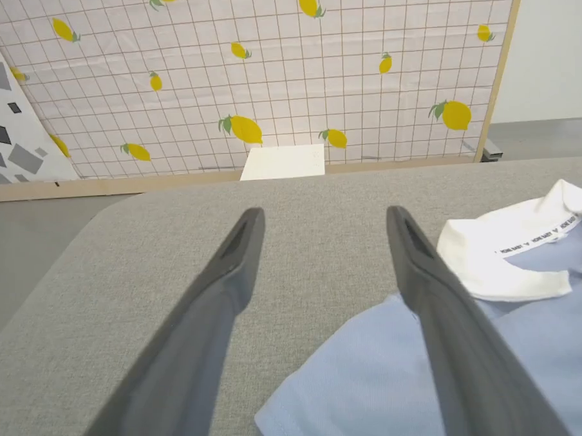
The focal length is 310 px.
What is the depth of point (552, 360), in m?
0.19
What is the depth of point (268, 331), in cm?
24.1
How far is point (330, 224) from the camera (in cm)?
33.0
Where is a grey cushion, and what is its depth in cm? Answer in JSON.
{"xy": [43, 380], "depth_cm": 23.2}
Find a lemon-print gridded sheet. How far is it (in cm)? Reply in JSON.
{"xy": [309, 85], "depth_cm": 81.3}
